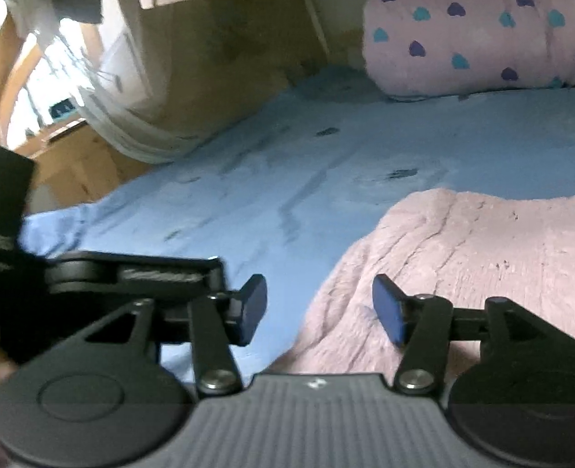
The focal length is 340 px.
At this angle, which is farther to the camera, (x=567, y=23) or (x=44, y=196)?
(x=44, y=196)

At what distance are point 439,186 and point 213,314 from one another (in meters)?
0.36

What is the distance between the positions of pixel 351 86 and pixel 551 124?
884 millimetres

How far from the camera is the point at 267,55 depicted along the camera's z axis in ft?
3.94

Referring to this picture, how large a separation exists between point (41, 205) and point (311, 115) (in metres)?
0.85

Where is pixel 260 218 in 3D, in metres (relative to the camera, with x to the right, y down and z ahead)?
(-0.040, -0.023, 0.501)

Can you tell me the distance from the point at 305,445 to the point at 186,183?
81.5 cm

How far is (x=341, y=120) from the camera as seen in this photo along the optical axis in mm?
829

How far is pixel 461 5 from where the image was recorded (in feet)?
1.82

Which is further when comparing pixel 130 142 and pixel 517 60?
pixel 130 142

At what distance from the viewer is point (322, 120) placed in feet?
2.96

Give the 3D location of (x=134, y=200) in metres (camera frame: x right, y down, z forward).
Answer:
(-0.422, -0.083, 0.856)

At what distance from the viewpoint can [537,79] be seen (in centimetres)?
53.2

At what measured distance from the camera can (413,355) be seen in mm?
66

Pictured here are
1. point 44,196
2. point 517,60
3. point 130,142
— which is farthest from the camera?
point 130,142

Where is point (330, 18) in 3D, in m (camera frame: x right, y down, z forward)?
(0.179, -0.976, 1.302)

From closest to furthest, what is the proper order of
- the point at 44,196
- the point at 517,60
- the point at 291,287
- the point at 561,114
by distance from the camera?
the point at 291,287 → the point at 561,114 → the point at 517,60 → the point at 44,196

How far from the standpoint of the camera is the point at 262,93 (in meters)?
1.22

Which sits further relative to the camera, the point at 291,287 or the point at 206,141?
the point at 206,141

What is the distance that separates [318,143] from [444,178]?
380 millimetres

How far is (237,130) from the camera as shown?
1078 millimetres

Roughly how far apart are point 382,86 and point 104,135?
79.8 cm

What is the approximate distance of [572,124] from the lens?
377mm
